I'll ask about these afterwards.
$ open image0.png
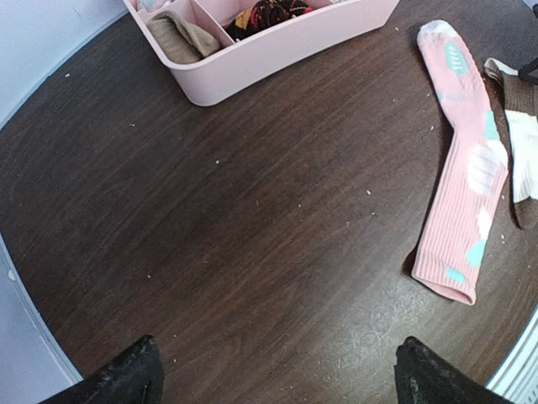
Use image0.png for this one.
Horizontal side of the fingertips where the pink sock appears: right
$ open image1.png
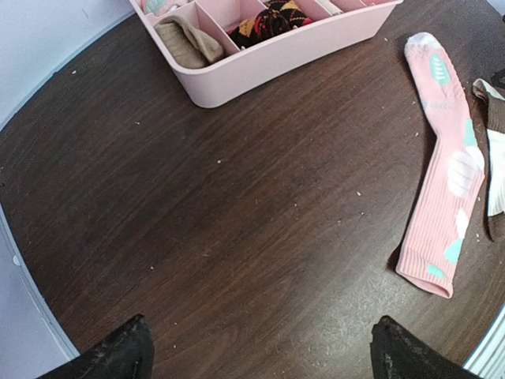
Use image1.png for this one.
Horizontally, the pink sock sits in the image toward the right.
